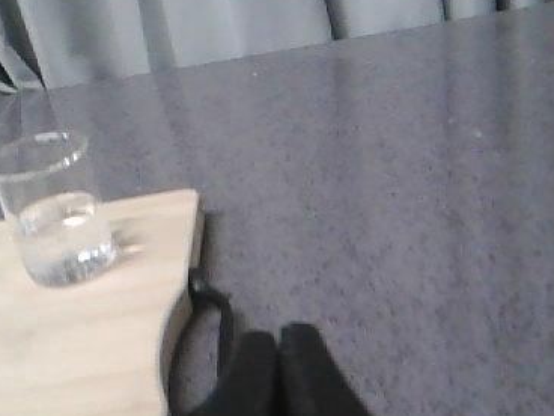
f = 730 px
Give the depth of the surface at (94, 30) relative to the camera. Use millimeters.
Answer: 737 mm.
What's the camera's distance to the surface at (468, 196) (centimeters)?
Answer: 40.5 cm.
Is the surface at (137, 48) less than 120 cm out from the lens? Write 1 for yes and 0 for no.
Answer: 1
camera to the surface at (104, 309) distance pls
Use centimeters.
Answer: 33.3 cm.
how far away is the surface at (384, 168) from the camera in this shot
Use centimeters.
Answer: 45.6 cm.
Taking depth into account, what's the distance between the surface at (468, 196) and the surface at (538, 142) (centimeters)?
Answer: 7.7 cm.
